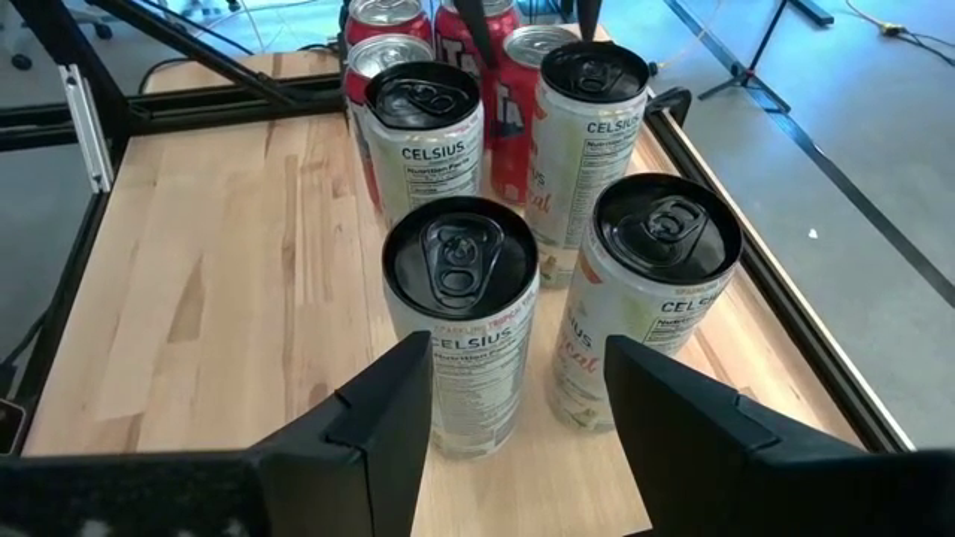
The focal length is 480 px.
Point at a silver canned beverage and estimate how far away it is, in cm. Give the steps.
Location: (423, 126)
Opposite edges: (370, 150), (482, 125)
Apparent size = √((482 − 370)² + (150 − 125)²) = 115 px
Real size ≈ 5.4 cm
Depth = focal length × real size ÷ apparent size = 480 × 5.4 ÷ 115 = 22.5 cm
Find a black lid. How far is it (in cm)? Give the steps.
Location: (458, 255)
Opposite edges: (382, 258), (536, 258)
Apparent size = 536 − 382 = 154 px
Real size ≈ 5.4 cm
Depth = focal length × real size ÷ apparent size = 480 × 5.4 ÷ 154 = 16.8 cm
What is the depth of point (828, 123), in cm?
211.4
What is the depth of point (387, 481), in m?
0.067
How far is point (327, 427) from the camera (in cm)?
6.3
